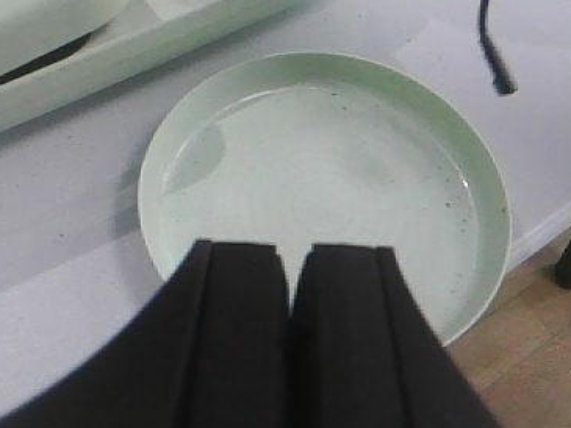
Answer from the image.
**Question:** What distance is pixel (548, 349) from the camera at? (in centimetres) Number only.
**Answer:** 124.6

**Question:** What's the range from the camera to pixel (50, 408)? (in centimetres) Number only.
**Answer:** 7.5

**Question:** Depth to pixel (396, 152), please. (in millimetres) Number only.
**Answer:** 420

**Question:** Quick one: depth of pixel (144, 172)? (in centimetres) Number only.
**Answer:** 37.9

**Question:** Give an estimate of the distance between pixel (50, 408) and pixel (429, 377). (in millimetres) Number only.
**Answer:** 39

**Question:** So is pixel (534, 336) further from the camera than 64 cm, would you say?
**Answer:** yes

